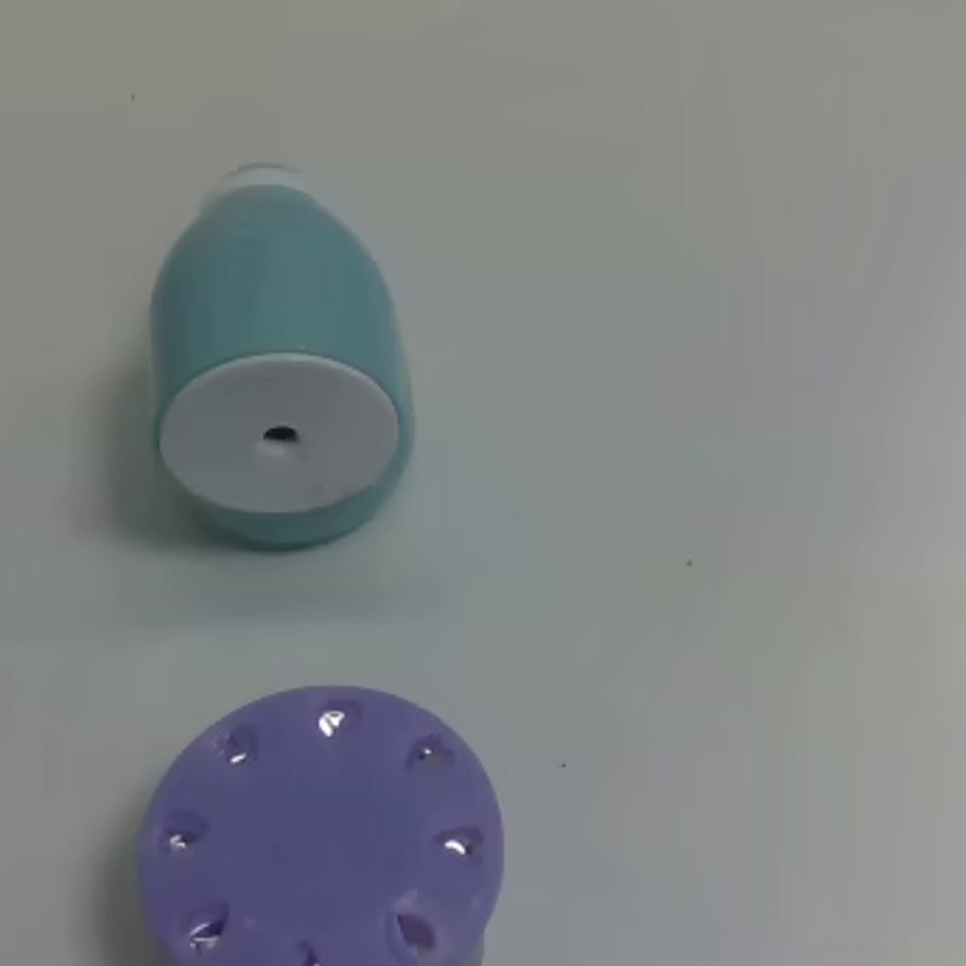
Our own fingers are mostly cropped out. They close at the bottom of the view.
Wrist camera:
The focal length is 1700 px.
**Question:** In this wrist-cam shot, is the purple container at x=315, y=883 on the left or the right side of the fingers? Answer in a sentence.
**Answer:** I'd say left.

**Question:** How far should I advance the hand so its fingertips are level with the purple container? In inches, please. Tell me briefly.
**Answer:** 7.6 in forward.

